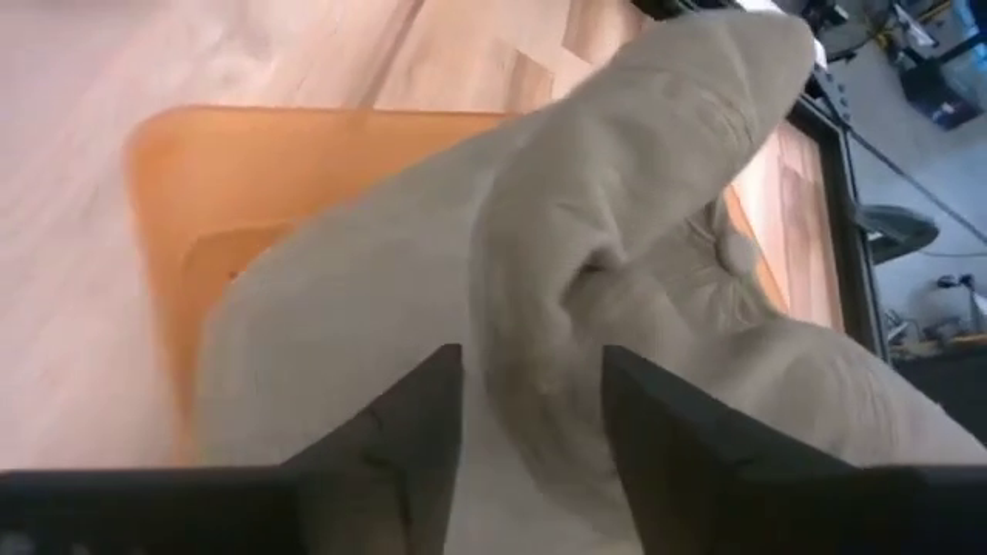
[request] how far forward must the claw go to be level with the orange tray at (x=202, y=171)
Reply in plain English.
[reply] The approach-axis offset between the TCP and the orange tray at (x=202, y=171) is 4.5 cm.
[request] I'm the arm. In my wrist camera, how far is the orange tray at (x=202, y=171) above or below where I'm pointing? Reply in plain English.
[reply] Seen from the wrist camera, the orange tray at (x=202, y=171) sits off the gripper axis vertically, at 3.5 cm up.
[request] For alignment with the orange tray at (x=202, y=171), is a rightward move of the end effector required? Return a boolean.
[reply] False
